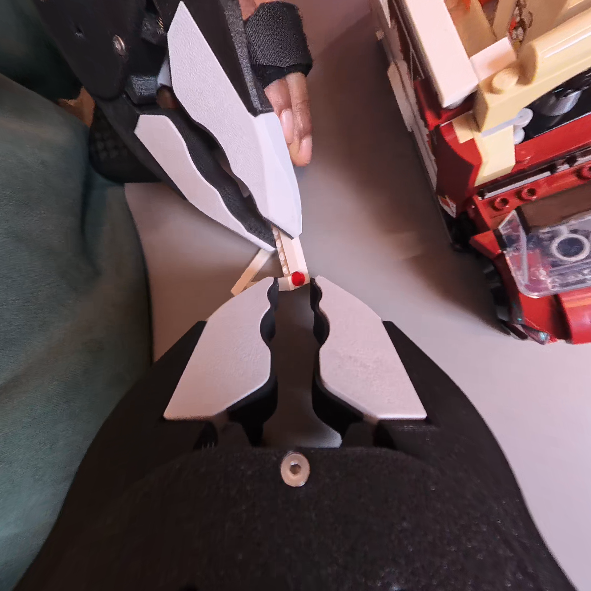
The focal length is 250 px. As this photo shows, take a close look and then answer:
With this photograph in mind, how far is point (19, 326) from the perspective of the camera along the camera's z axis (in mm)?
166

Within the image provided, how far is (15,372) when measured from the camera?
15.8cm

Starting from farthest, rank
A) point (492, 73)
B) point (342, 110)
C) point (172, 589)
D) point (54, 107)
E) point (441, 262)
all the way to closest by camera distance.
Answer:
point (54, 107) → point (342, 110) → point (441, 262) → point (492, 73) → point (172, 589)

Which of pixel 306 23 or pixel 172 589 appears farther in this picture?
pixel 306 23

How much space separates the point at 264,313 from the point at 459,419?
0.226ft

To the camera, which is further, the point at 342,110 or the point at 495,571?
the point at 342,110

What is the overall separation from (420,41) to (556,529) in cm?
18.1

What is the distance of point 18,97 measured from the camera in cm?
21.2

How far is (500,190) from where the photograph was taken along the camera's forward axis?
9.1cm

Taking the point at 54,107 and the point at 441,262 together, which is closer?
the point at 441,262

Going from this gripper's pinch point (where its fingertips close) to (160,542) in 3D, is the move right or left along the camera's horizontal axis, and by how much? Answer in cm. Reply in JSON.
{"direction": "left", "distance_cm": 2.2}

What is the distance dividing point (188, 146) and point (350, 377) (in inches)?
5.07

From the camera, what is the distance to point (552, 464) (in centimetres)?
10.0

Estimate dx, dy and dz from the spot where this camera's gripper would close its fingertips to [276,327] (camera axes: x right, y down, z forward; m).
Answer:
(-0.012, 0.030, 0.021)

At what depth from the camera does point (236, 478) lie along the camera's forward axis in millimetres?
48

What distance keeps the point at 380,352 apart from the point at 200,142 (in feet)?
0.433

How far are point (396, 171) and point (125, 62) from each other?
0.440ft

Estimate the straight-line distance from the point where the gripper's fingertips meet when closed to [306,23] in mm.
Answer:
179

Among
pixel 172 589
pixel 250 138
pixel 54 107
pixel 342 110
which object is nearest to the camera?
pixel 172 589

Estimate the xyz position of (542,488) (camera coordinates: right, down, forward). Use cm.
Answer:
(10.1, 7.8, 10.1)

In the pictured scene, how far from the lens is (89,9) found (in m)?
0.097

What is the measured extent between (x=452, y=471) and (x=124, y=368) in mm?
232

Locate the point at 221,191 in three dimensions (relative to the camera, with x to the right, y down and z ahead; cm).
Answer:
(-3.9, -5.5, 13.0)

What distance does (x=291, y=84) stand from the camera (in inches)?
4.54

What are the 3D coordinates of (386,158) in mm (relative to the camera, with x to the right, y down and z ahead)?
(51, -77, 139)

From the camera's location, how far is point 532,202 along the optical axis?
0.204 ft

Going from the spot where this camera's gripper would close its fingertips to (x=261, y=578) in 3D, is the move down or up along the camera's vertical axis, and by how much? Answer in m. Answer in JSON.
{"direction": "down", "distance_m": 0.051}
